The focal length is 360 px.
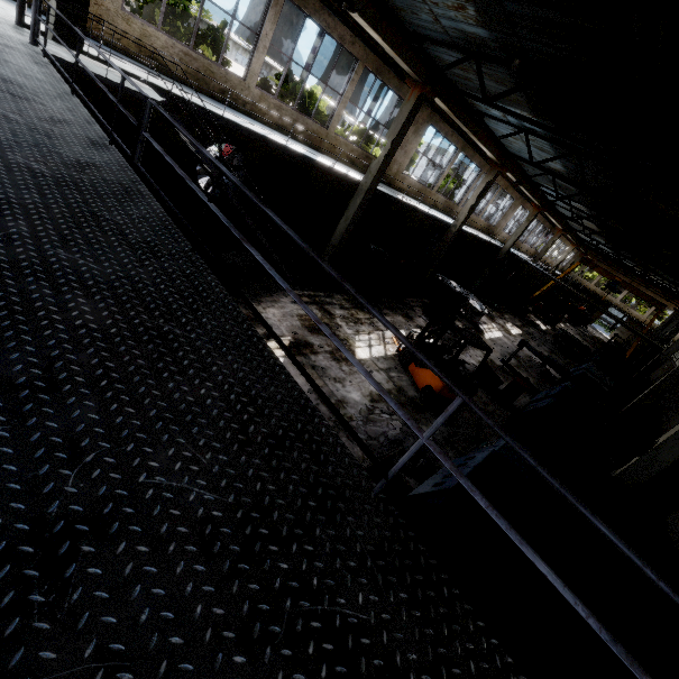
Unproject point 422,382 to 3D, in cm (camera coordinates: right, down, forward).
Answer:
(260, 134, 1133)

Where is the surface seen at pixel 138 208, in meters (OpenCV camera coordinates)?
(-1.60, -1.04, 2.81)

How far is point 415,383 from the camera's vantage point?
12.0 m

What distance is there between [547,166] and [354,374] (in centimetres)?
2166

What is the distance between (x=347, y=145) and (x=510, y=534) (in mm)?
17338

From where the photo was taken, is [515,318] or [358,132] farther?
[358,132]

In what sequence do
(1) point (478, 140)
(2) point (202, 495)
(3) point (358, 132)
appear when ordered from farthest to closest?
1. (3) point (358, 132)
2. (1) point (478, 140)
3. (2) point (202, 495)

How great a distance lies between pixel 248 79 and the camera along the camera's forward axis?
11.6 m

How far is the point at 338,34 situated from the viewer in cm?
1246

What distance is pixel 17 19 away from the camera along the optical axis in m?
5.85

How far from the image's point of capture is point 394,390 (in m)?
11.0

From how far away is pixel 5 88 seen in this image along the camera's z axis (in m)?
3.41

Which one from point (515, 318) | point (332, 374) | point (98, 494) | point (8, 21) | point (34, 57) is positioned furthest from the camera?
point (515, 318)

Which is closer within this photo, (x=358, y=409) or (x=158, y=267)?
(x=158, y=267)

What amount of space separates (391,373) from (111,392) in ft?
34.9

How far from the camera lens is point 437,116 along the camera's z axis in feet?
59.7

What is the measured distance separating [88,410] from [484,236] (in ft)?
103

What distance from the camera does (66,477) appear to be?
1116 millimetres

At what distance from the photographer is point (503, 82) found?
13949 mm

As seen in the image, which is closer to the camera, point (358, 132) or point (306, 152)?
point (306, 152)

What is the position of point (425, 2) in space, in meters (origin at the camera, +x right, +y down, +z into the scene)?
(2.73, -10.62, 11.24)

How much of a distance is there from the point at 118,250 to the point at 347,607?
7.41 ft

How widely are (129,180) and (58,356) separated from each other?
240 cm
